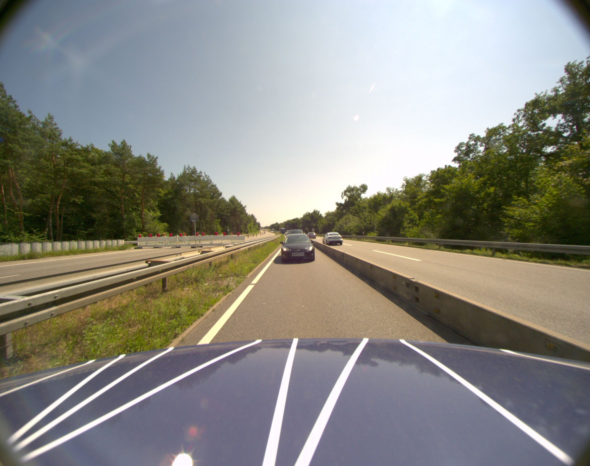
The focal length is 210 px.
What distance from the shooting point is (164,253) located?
14.4 metres

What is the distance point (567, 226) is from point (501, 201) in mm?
8609

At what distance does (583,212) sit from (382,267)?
11692 mm

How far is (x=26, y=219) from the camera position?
846 inches

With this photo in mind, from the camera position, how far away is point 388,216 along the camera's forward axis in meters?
30.5

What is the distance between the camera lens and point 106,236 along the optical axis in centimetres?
2968

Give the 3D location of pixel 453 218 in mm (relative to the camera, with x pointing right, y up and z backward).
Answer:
(16257, 1770, -21331)

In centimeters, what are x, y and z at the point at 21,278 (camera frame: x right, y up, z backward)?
(-887, -139, -671)

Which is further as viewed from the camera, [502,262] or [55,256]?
[55,256]

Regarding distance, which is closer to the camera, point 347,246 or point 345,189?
point 347,246

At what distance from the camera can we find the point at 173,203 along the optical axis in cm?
4273

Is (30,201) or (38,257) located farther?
(30,201)

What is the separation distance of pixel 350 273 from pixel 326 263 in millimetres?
2679

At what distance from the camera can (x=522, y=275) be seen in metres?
7.08

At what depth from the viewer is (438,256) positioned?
12610 millimetres

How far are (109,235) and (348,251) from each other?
111 feet

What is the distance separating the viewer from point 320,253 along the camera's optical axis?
52.6 feet

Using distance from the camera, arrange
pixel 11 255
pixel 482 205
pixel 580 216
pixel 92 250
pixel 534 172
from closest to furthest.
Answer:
pixel 580 216 → pixel 11 255 → pixel 92 250 → pixel 482 205 → pixel 534 172

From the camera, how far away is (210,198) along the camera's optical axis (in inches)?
1933

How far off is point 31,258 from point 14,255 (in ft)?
2.25

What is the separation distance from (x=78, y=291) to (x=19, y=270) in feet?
30.1

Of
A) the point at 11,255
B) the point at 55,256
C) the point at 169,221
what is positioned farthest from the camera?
the point at 169,221

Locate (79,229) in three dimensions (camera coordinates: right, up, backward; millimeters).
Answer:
(-31135, 858, -29804)
